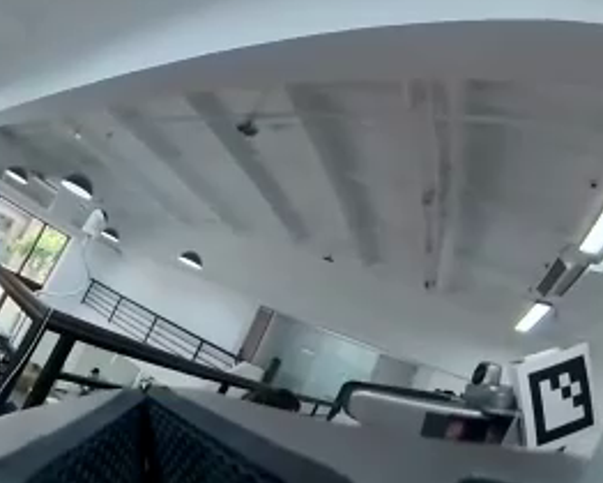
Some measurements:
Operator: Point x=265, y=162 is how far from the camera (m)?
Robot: 4.219m
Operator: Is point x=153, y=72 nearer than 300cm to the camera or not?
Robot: yes
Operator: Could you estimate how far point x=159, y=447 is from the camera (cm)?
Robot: 9.1cm
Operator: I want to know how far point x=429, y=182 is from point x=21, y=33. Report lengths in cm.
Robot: 516.2cm
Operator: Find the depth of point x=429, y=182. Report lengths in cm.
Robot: 368.9cm
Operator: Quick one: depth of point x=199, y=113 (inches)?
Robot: 145.2in
